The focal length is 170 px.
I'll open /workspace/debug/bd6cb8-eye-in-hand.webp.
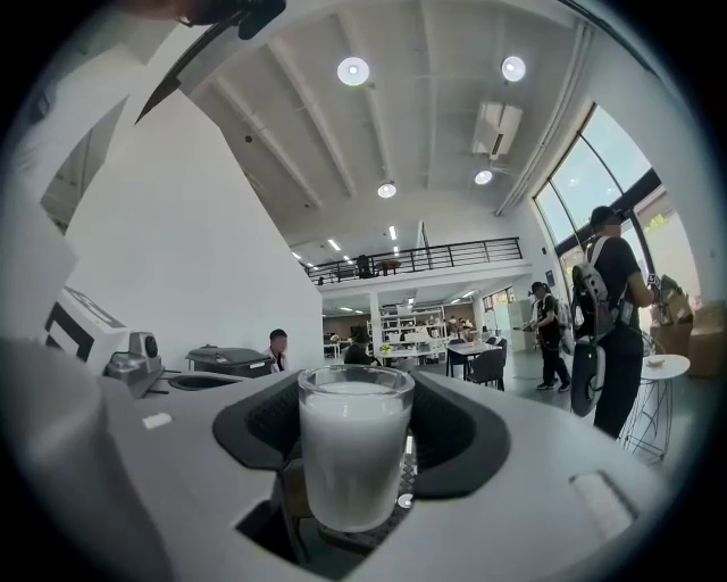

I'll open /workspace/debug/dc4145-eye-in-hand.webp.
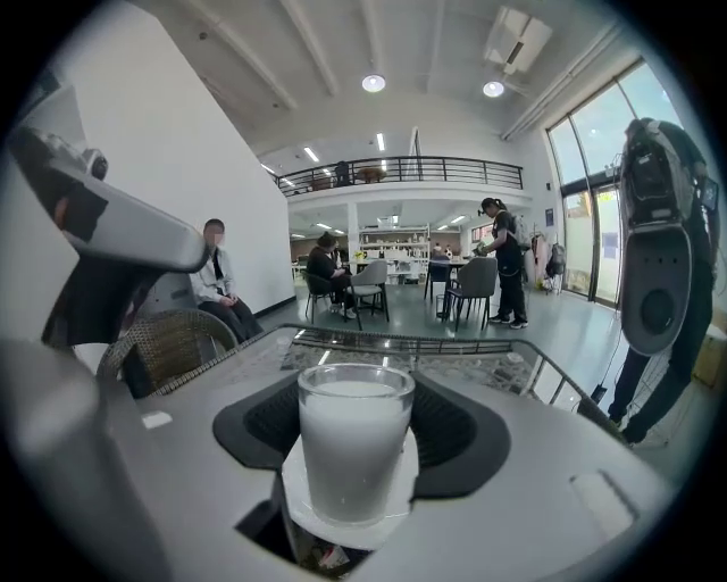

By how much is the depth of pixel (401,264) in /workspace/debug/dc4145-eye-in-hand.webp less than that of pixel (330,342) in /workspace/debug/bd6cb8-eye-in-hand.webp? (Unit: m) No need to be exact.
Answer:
3.3
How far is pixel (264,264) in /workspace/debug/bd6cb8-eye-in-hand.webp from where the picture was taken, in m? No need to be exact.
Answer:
2.1
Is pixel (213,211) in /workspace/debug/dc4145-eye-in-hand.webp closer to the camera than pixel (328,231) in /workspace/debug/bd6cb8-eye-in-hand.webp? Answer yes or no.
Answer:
Yes
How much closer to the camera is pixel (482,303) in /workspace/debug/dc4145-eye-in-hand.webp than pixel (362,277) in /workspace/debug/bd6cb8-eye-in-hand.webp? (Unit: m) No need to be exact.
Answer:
2.9
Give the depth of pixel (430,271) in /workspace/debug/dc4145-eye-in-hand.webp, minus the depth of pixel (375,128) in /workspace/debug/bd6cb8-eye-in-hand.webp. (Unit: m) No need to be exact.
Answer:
-0.5
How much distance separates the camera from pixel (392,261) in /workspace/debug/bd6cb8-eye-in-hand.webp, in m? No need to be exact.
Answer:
5.4
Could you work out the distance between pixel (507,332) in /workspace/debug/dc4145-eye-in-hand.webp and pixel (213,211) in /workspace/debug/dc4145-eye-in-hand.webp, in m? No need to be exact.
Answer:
3.5
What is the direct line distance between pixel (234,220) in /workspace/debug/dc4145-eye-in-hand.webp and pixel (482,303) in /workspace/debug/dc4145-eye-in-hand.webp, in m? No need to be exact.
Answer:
3.9
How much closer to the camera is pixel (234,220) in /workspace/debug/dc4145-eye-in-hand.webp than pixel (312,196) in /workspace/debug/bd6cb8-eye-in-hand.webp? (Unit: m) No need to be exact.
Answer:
3.4
